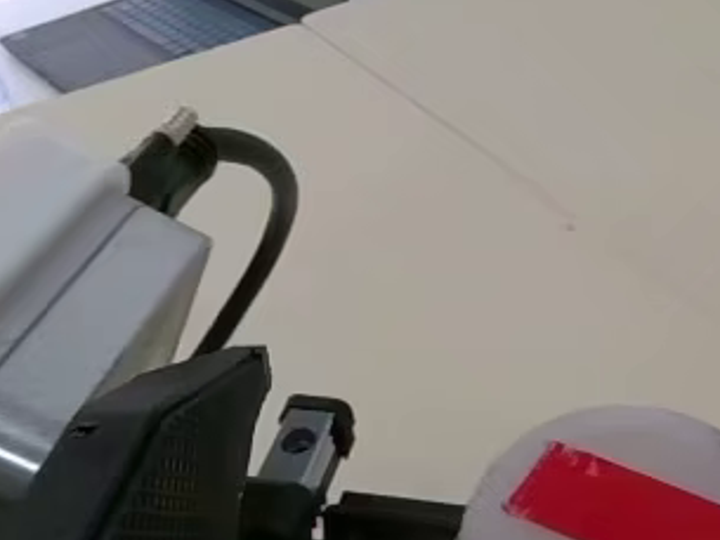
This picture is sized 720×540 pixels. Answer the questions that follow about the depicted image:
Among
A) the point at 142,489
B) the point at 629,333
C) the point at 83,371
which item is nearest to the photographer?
the point at 142,489

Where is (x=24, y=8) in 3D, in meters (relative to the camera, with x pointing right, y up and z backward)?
(-0.365, 0.289, -1.090)

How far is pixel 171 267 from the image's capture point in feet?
0.40

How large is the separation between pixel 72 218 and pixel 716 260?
35.6cm

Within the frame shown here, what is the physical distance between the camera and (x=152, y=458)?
0.07m

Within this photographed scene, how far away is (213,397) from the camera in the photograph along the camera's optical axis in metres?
0.09

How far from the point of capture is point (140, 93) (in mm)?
624

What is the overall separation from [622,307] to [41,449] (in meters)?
0.33

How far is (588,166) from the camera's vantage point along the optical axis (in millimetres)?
490

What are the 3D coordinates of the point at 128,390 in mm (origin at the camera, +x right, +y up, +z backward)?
(-20, -11, -87)

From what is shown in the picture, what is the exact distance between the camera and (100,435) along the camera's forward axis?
0.08 m

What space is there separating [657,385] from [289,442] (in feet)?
0.77

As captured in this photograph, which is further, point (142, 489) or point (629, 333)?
point (629, 333)

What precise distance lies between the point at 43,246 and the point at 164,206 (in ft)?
0.09

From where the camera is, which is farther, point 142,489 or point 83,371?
point 83,371

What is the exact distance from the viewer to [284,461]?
6.24 inches

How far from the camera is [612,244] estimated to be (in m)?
0.43

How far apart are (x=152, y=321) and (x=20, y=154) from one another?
0.091 ft

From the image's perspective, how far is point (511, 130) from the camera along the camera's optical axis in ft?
1.74

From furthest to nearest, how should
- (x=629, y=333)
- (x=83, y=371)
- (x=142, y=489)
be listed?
(x=629, y=333)
(x=83, y=371)
(x=142, y=489)

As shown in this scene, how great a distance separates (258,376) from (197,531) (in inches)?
0.68

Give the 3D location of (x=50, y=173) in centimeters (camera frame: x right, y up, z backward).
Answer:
(-3.8, 1.2, -12.2)

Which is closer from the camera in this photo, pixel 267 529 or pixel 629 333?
pixel 267 529
